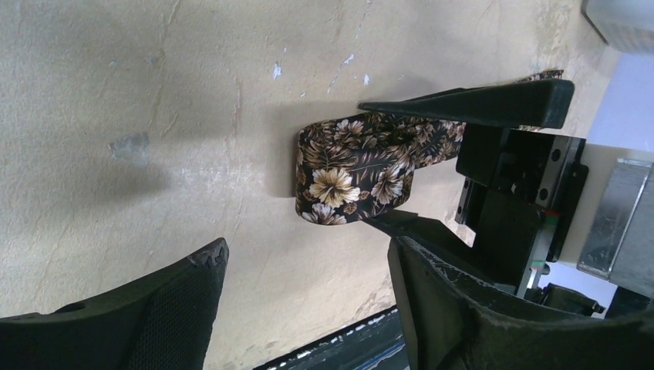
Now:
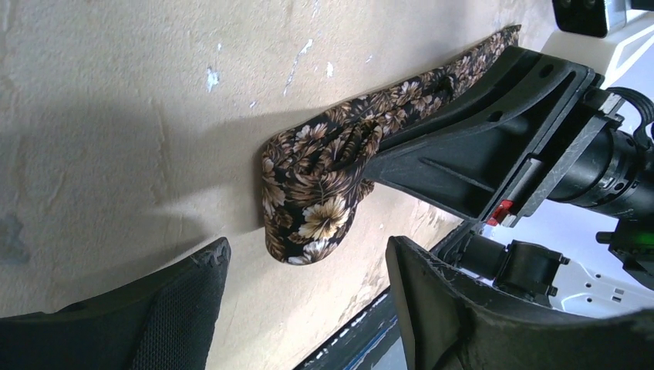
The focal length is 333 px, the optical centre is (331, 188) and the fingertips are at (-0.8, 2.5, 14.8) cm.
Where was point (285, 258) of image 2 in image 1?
[300, 212]
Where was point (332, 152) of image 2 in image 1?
[361, 142]
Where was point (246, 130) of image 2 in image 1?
[296, 113]
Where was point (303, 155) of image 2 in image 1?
[342, 142]
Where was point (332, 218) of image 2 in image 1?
[336, 188]
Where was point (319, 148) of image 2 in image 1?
[354, 139]
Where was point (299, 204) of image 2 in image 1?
[310, 165]
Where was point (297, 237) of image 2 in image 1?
[308, 194]
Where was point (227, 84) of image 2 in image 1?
[287, 76]
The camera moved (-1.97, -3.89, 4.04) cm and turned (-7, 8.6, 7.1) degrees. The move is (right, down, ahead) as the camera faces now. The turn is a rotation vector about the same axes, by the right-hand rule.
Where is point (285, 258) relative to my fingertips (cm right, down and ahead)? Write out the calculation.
In image 1: (300, 212)
Lens distortion: small
Without the rotation = (300, 212) rotated by (7, -8.6, -7.1) degrees = (249, 178)
Disparity in y = 178 - 258 = -80 px
Pixels from centre = 178 - 188 = -10 px
Depth = (focal length · move down - pixels from centre · move ahead) / disparity = (333 · (-3.89) - (-10) · 4.04) / (-80) = (-1295.37 - (-40.4)) / (-80) = -1254.97 / (-80) = 15.7 cm
Right of the camera = (x - centre x) · depth / focal length = (285 - 331) · 15.7 / 333 = -2.2 cm
Down from the camera = (y - centre y) · depth / focal length = (258 - 188) · 15.7 / 333 = 3.3 cm
Offset = (right, down, depth) - fingertips = (-2.2, 3.3, 15.7) - (-0.8, 2.5, 14.8) = (-1.4, 0.8, 0.9) cm
Would closing now pinch that exact spot? maybe
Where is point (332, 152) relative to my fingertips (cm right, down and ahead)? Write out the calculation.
In image 1: (361, 142)
Lens distortion: small
Without the rotation = (361, 142) rotated by (7, -8.6, -7.1) degrees = (302, 99)
Disparity in y = 99 - 152 = -53 px
Pixels from centre = 99 - 188 = -89 px
Depth = (focal length · move down - pixels from centre · move ahead) / disparity = (333 · (-3.89) - (-89) · 4.04) / (-53) = (-1295.37 - (-359.56)) / (-53) = -935.81 / (-53) = 17.7 cm
Right of the camera = (x - centre x) · depth / focal length = (332 - 331) · 17.7 / 333 = 0.1 cm
Down from the camera = (y - centre y) · depth / focal length = (152 - 188) · 17.7 / 333 = -1.9 cm
Offset = (right, down, depth) - fingertips = (0.1, -1.9, 17.7) - (-0.8, 2.5, 14.8) = (0.9, -4.4, 2.9) cm
Would closing now pinch that exact spot? no
